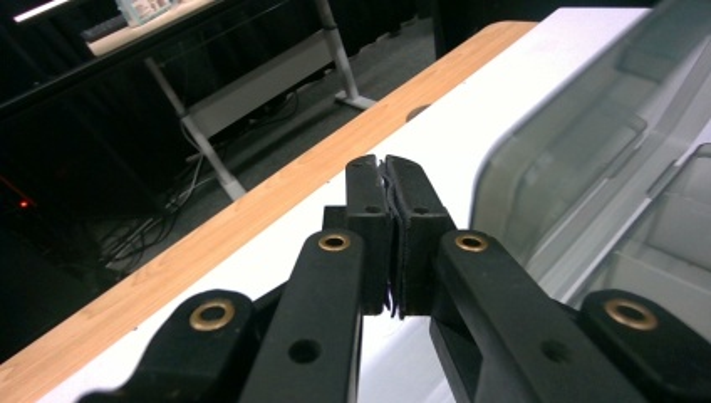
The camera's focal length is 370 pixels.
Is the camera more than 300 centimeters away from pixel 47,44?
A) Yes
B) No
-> B)
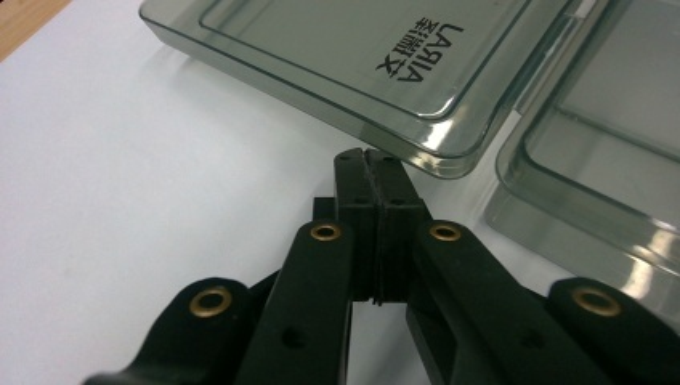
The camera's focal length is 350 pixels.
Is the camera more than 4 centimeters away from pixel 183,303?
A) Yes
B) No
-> A)
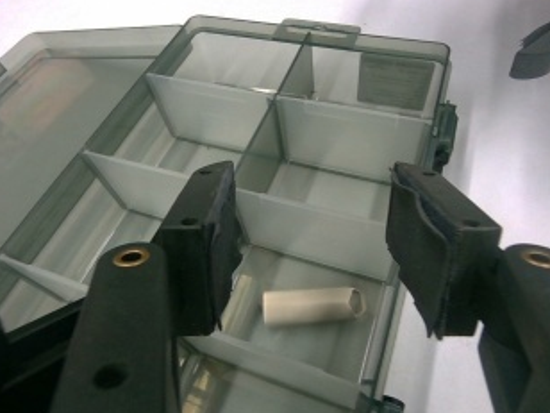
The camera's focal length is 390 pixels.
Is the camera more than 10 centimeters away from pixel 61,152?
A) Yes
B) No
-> A)
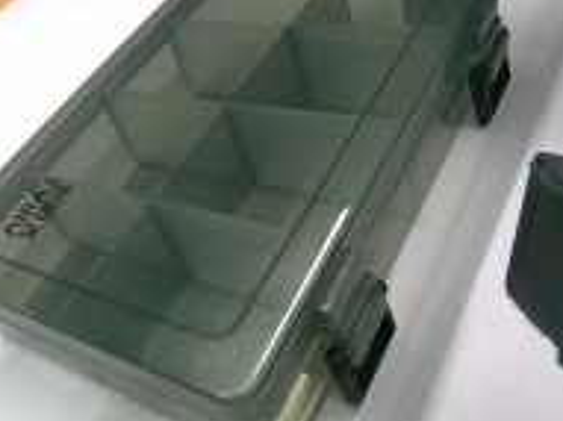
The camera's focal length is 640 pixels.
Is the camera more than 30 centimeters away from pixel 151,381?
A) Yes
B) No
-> B)
